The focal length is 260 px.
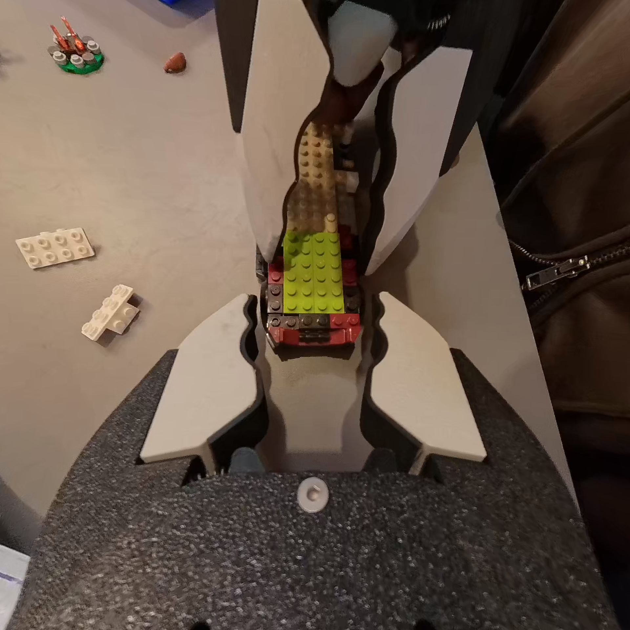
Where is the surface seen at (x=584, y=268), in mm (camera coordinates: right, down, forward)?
(146, -25, 144)

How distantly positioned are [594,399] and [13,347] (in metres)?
0.30

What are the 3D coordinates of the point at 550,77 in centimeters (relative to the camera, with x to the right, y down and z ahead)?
(14.7, -14.8, 16.5)

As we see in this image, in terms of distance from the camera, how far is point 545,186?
16.3cm

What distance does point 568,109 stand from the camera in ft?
0.51

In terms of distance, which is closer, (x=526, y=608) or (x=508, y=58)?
(x=526, y=608)

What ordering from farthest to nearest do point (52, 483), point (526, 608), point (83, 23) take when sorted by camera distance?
point (83, 23)
point (52, 483)
point (526, 608)

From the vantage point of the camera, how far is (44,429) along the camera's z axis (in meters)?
0.13

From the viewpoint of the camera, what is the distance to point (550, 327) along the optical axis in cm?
16.9

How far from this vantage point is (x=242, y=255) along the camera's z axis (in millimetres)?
168

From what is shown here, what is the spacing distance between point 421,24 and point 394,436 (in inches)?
5.24

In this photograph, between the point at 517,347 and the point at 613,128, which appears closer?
the point at 613,128

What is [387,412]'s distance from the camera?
69 millimetres

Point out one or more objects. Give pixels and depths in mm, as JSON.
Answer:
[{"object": "counter", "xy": [136, 153], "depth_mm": 180}]

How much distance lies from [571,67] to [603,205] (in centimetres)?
8.7

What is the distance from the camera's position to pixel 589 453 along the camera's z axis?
146 mm

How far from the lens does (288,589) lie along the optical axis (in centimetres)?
3.9

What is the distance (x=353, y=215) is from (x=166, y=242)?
4.68 inches
